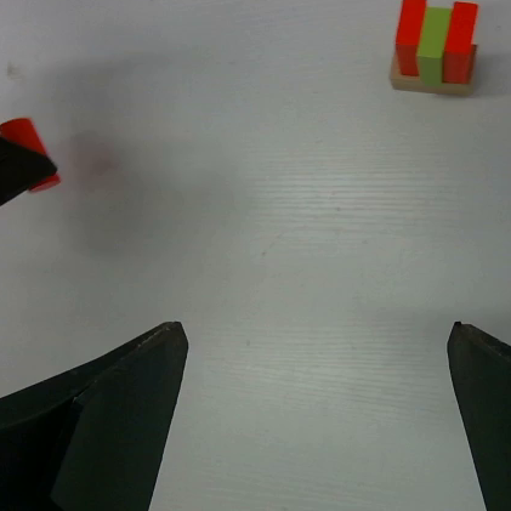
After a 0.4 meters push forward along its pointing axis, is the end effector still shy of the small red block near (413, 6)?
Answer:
No
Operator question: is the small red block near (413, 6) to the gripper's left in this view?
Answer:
No
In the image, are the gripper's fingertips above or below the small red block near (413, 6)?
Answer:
Below
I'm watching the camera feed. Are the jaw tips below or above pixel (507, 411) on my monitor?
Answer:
Above
